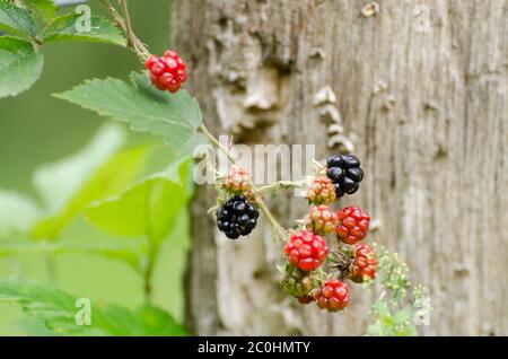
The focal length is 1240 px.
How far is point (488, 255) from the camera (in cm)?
60.5
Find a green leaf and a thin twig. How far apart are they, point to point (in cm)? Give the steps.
Green leaf: at (141, 107), depth ≈ 50.6 cm
Thin twig: at (281, 185), depth ≈ 48.4 cm
Offset across the image ≈ 6.5 cm
Depth offset = 50.6 − 48.4 = 2.2 cm
Distance = √(offset across the image² + depth offset²) = √(6.5² + 2.2²) = 6.9 cm
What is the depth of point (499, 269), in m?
0.607
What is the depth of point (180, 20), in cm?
63.2
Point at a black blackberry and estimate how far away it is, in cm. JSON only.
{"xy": [344, 173], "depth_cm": 48.7}
